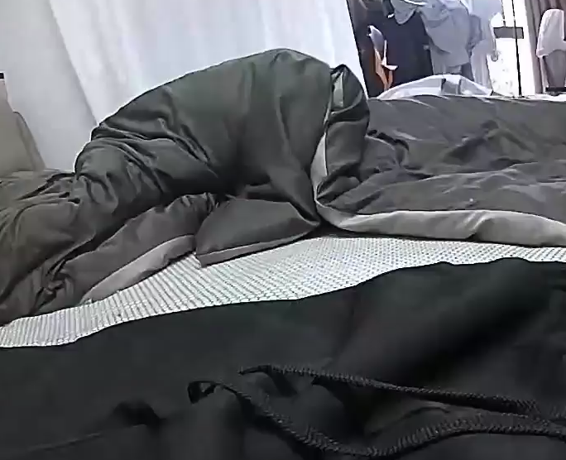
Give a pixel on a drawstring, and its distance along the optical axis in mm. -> column 431, row 431, 195 mm
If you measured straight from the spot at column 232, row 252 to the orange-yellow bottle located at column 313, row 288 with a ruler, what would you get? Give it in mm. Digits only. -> Orange-yellow bottle not found.
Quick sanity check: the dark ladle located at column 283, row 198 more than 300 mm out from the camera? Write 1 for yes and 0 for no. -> No dark ladle in this image.
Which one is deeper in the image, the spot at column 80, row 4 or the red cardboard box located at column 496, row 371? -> No red cardboard box in view.
